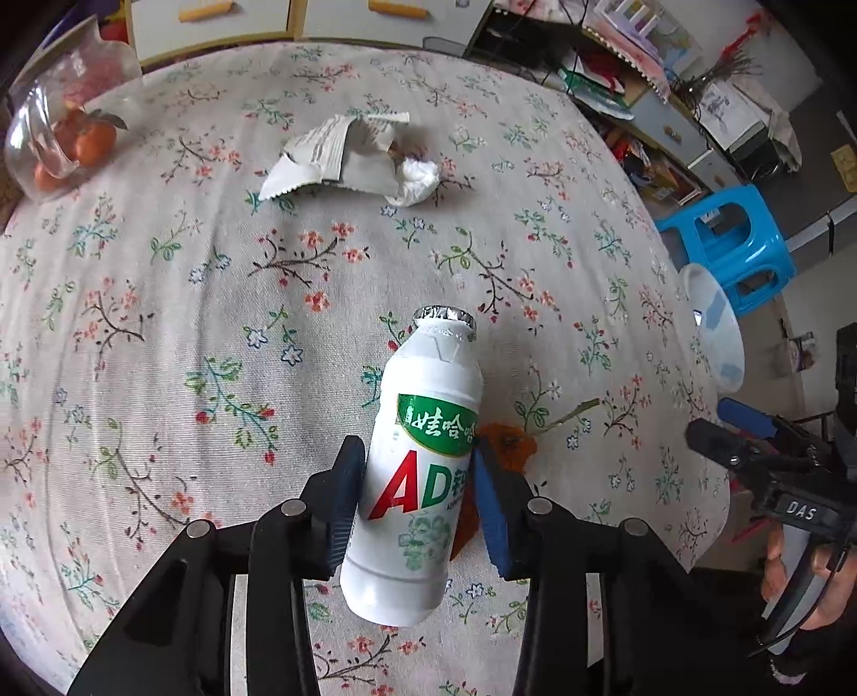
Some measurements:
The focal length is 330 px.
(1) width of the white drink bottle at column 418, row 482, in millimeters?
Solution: 31 millimeters.
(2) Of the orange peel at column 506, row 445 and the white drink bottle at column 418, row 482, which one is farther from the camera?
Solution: The orange peel.
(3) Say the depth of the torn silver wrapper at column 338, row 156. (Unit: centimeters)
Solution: 14.5 centimeters.
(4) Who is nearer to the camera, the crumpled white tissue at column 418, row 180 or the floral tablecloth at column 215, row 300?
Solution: The floral tablecloth.
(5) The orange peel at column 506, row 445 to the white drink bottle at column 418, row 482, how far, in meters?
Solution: 0.068 meters.
